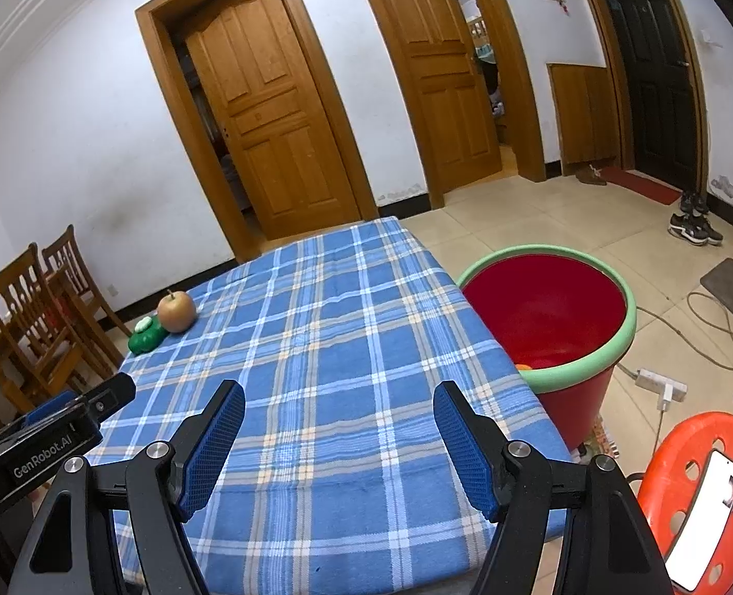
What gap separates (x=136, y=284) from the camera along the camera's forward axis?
1.949 m

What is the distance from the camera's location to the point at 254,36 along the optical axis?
58.47 inches

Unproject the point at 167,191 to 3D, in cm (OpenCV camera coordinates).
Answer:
(-125.5, -68.5, 167.0)

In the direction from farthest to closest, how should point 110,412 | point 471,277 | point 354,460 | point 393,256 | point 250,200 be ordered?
point 250,200 → point 393,256 → point 471,277 → point 354,460 → point 110,412

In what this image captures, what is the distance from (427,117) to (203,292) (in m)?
2.007

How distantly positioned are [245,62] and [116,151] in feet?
3.422

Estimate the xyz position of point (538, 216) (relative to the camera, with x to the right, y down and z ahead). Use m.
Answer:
(0.998, -0.464, 1.610)

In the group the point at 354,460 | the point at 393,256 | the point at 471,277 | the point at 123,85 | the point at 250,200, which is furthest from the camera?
the point at 250,200

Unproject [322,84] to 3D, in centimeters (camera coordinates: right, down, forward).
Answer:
(-22.8, -122.8, 153.5)

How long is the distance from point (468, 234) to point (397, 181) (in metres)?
0.594

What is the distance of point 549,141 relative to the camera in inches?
74.26

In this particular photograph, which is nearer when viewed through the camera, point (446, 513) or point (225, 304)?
point (446, 513)

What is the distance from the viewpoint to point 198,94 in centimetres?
185.5

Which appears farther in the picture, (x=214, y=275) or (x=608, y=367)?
(x=214, y=275)

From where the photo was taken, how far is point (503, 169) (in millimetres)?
2416

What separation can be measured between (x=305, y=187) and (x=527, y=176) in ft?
5.494

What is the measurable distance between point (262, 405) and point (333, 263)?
0.270 metres

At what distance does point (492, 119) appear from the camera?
217.8 cm

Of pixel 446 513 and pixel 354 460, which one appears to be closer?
pixel 446 513

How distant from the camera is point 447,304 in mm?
346

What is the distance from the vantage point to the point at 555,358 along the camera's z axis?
0.473 m

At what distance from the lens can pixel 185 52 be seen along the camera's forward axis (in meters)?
1.592

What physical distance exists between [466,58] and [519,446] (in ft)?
8.778
